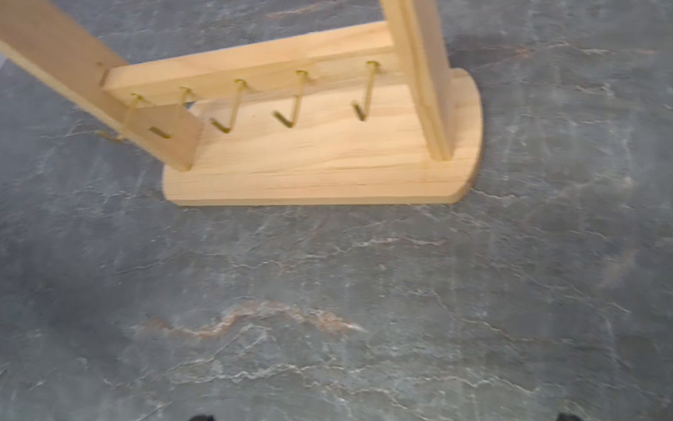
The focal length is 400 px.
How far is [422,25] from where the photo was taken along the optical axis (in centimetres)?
16.1

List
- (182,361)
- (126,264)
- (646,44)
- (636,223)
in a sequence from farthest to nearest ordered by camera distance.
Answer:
(126,264) → (182,361) → (646,44) → (636,223)

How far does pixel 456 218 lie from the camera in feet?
0.775

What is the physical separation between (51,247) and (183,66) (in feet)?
0.822

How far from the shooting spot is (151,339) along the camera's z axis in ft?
0.991

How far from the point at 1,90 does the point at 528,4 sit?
61.3 cm

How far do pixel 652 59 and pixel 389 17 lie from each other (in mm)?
183

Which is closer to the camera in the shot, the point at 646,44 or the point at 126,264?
the point at 646,44

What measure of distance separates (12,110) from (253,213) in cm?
39.4

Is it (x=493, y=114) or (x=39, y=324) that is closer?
(x=493, y=114)

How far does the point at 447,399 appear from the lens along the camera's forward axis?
20.4 centimetres

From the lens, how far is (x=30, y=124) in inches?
19.05

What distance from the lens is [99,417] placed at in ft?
0.973

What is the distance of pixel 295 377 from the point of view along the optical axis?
0.803ft

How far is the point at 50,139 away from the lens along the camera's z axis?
45.6 centimetres

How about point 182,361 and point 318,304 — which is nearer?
point 318,304

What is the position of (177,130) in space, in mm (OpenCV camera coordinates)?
(-118, -56, 316)

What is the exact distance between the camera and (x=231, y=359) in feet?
0.879

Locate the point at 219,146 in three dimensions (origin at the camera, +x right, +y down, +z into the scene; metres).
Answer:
(-0.091, -0.047, 0.326)

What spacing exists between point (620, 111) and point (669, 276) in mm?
93

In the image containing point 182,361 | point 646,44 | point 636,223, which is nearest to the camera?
point 636,223

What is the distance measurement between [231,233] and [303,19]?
190 mm

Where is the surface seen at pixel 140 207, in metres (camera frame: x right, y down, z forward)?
(-0.165, -0.002, 0.359)
